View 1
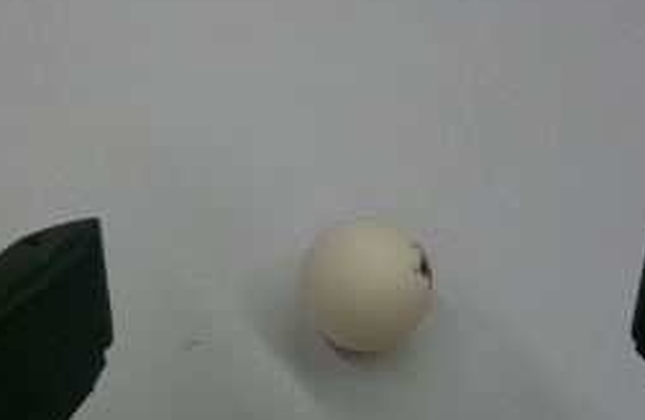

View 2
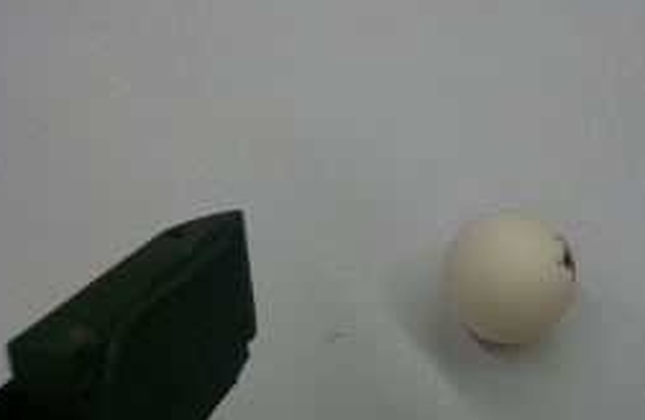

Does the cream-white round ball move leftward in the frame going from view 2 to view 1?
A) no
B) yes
B
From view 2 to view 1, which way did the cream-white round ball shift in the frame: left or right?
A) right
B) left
B
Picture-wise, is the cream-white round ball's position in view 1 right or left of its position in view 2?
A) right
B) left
B
